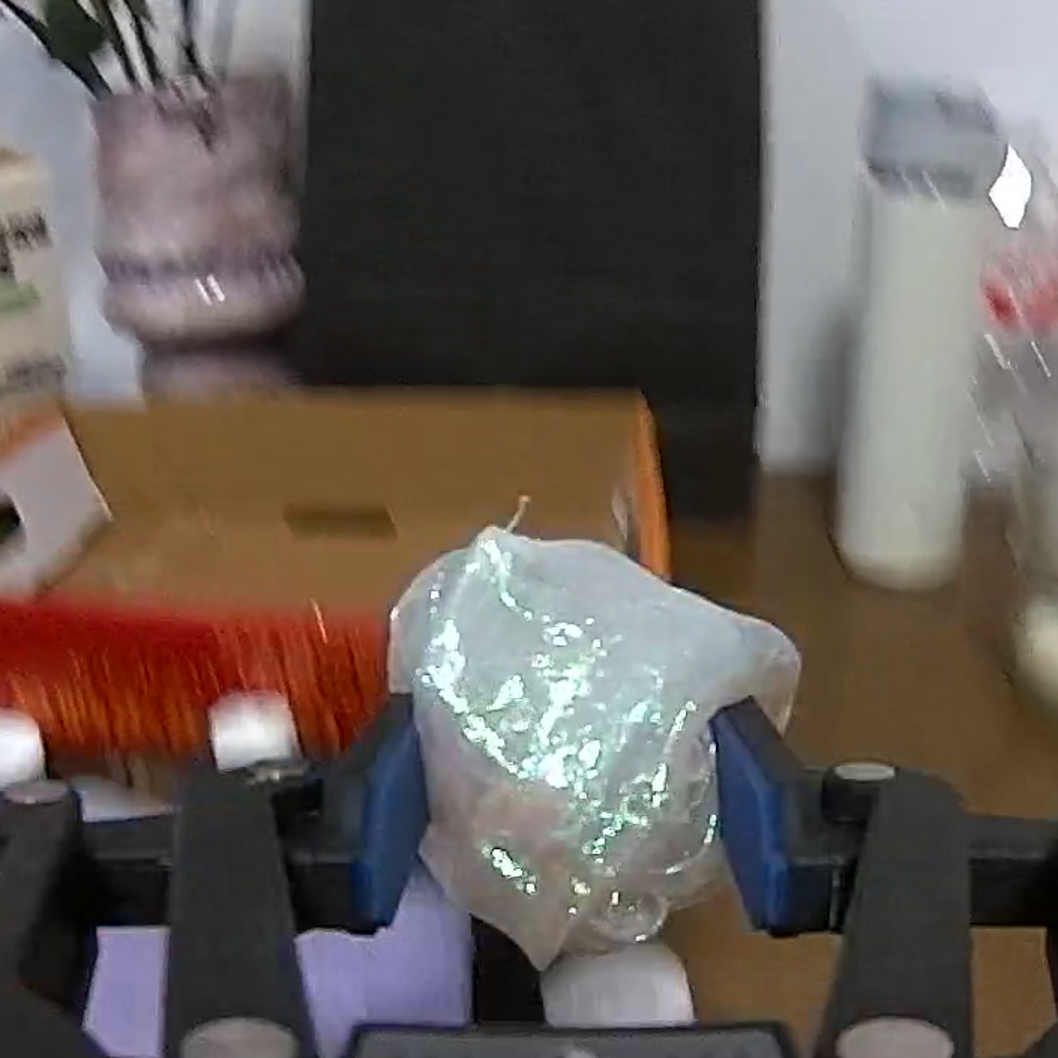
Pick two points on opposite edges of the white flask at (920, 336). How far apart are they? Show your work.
Physical size ≈ 6.2 cm
Edge pixels: (854, 331), (983, 342)
Apparent size = sqrt((983 - 854)^2 + (342 - 331)^2) = 129 px
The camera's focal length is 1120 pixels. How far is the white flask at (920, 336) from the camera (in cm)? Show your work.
Depth = focal length * physical size / apparent size = 1120 * 6.2 / 129 = 53.8 cm
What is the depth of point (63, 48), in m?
0.57
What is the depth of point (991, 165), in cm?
47.5
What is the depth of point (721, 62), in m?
0.52
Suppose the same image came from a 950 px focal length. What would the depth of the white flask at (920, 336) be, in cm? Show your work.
Depth = focal length * physical size / apparent size = 950 * 6.2 / 129 = 45.7 cm
